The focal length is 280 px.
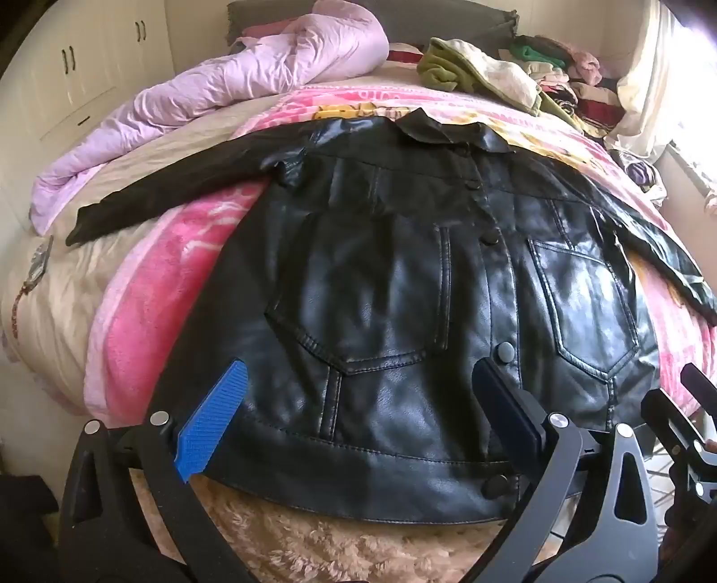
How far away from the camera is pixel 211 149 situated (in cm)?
36.2

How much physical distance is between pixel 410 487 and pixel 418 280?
0.148 metres

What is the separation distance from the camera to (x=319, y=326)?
184 mm

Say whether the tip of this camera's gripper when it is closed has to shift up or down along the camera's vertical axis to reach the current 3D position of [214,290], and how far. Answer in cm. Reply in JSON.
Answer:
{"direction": "up", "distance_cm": 3.1}

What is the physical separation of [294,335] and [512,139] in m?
0.585

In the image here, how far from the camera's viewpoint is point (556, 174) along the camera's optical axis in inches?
13.65

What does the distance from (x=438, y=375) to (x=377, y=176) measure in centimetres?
23.7

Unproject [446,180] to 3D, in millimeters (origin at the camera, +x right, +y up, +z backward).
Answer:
(110, 132, -316)

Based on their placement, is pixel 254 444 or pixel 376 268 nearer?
pixel 254 444

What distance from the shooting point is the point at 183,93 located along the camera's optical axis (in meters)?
0.512

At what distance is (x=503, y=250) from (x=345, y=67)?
95.0 centimetres

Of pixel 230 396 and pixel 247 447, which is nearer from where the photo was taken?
pixel 230 396

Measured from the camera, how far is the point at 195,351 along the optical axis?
0.499ft

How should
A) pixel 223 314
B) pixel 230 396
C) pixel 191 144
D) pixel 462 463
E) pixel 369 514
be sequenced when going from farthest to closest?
1. pixel 191 144
2. pixel 223 314
3. pixel 462 463
4. pixel 369 514
5. pixel 230 396

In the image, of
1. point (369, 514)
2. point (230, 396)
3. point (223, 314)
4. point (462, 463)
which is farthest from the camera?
point (223, 314)

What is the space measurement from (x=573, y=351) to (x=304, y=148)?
37.5 centimetres

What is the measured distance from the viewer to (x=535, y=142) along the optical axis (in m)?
0.477

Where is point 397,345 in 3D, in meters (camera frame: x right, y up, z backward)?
(0.027, -0.041, -0.183)

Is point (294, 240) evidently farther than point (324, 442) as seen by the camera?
Yes

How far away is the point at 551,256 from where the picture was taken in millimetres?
236

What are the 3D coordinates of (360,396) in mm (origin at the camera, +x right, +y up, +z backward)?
(1, -67, -158)

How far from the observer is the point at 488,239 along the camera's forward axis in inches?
9.51

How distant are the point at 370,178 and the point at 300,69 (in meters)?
0.691

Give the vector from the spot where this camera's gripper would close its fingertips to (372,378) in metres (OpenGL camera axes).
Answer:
(0.009, -0.023, -0.036)

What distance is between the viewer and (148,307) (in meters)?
0.196

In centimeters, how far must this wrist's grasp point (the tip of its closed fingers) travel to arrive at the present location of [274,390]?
6.0

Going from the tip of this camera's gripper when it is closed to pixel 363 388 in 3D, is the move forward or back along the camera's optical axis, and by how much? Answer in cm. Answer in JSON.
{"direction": "forward", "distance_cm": 3.1}
